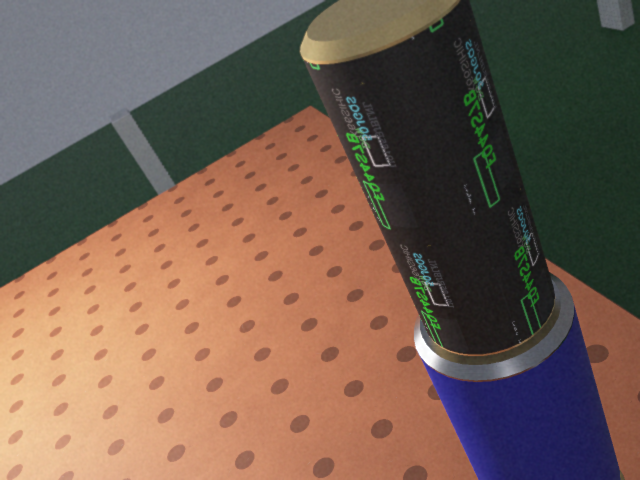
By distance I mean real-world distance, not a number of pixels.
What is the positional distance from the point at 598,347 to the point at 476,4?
119.71 inches

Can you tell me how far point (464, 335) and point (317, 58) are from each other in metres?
0.12

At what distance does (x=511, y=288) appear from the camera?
0.24 m

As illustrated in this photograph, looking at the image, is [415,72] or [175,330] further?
[175,330]

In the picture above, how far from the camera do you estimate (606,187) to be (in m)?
1.82

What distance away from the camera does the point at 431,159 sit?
204mm

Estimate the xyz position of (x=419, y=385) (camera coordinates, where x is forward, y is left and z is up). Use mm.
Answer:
(586, -87, -127)

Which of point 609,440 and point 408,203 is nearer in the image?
point 408,203

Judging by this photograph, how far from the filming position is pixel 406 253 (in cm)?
23.4

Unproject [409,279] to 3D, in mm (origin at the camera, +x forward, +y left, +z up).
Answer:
(246, -33, -14)

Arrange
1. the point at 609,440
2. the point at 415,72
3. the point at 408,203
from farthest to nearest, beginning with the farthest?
the point at 609,440, the point at 408,203, the point at 415,72

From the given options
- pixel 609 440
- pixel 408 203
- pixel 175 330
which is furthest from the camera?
pixel 175 330

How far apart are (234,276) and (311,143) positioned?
1.006ft

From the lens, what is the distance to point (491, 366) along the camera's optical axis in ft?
0.83

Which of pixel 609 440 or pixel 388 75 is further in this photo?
pixel 609 440

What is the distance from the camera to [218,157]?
3.09 m

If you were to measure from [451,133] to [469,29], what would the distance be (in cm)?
3.0

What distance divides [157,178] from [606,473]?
237.0 centimetres

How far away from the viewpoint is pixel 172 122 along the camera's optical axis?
3749 millimetres

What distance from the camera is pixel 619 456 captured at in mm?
464

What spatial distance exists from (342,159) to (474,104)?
77.9 cm

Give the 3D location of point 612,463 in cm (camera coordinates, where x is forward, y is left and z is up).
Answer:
(30.8, -13.4, -10.2)

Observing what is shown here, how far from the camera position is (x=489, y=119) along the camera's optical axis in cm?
20.8
